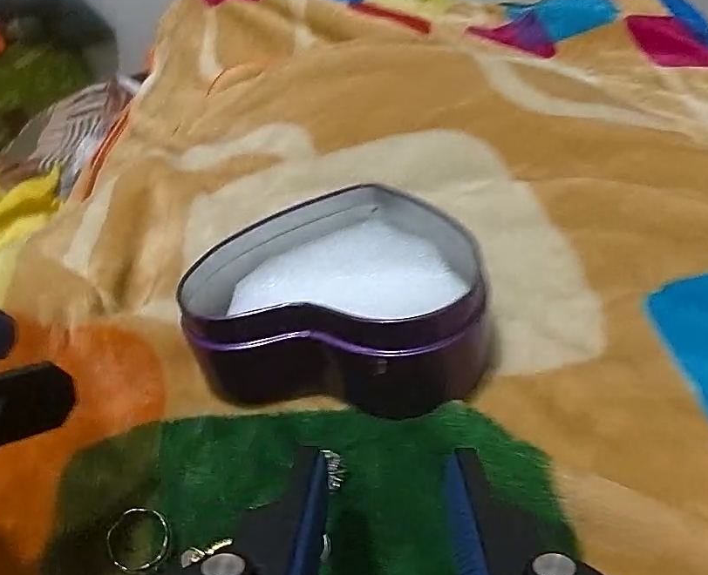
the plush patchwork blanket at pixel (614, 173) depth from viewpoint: 9.4 inches.
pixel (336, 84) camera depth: 12.5 inches.
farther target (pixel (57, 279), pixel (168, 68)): Pixel (168, 68).
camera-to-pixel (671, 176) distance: 9.0 inches.
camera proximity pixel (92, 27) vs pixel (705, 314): Pixel (705, 314).
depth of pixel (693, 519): 4.1 inches.
